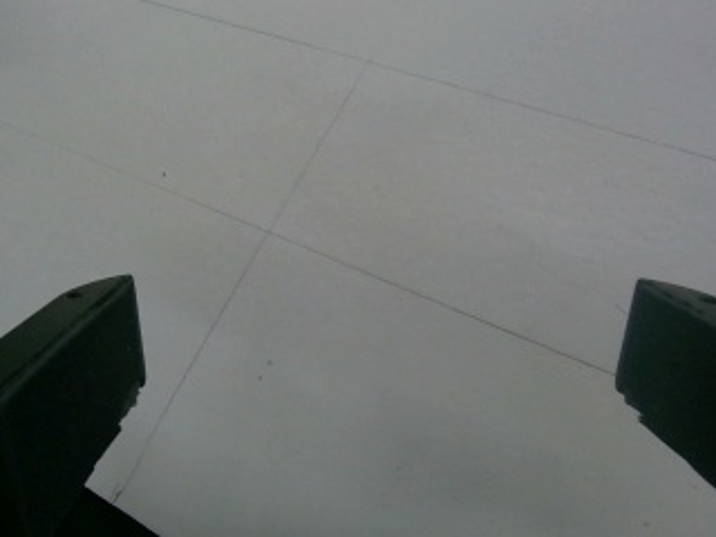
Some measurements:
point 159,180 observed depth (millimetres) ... 204
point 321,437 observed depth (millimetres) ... 161
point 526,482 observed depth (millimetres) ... 152
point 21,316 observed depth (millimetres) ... 183
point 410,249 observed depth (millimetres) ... 184
